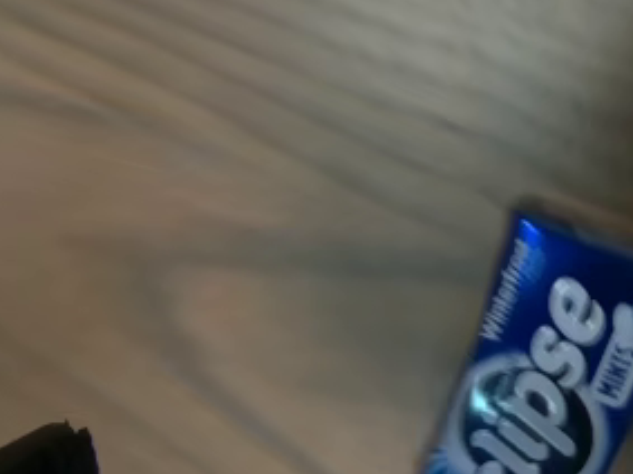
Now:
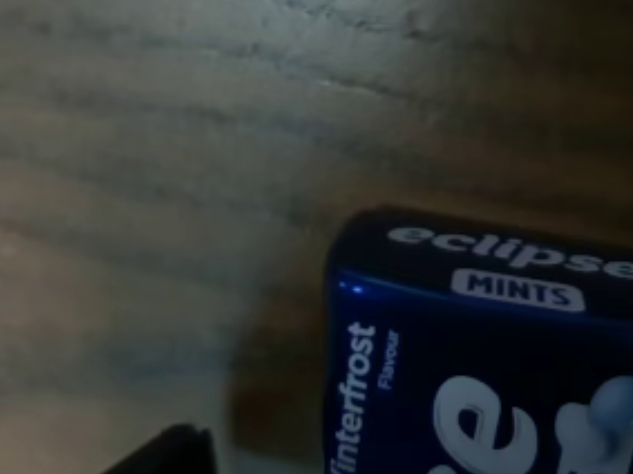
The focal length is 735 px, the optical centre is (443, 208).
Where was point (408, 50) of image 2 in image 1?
[573, 114]
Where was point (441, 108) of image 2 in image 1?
[585, 149]
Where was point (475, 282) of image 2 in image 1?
[586, 234]
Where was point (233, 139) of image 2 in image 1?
[462, 143]
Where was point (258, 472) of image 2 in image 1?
[422, 345]
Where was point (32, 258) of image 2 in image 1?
[325, 187]
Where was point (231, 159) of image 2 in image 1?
[458, 154]
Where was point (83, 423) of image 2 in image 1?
[324, 293]
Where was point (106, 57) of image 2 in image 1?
[403, 84]
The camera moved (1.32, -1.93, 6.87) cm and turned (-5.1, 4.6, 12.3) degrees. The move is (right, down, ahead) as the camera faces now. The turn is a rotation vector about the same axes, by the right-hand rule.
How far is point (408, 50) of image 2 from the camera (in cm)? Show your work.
Match in image 1: (573, 114)
Lens distortion: small
Corrected for the turn = (573, 114) rotated by (5.1, -4.6, -12.3) degrees = (485, 29)
Parallax in x = 485 − 408 = 77 px
Pixels from centre = 485 − 443 = 42 px
Depth = (focal length × move right − pixels from centre × move ahead) ÷ parallax = (735 × 1.32 − 42 × 6.87) ÷ 77 = (970.2 − 288.54) ÷ 77 = 681.66 ÷ 77 = 8.9 cm
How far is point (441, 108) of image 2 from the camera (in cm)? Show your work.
Match in image 1: (585, 149)
Lens distortion: small
Corrected for the turn = (585, 149) rotated by (5.1, -4.6, -12.3) degrees = (504, 61)
Parallax in x = 504 − 441 = 63 px
Pixels from centre = 504 − 443 = 61 px
Depth = (focal length × move right − pixels from centre × move ahead) ÷ parallax = (735 × 1.32 − 61 × 6.87) ÷ 63 = (970.2 − 419.07) ÷ 63 = 551.13 ÷ 63 = 8.7 cm
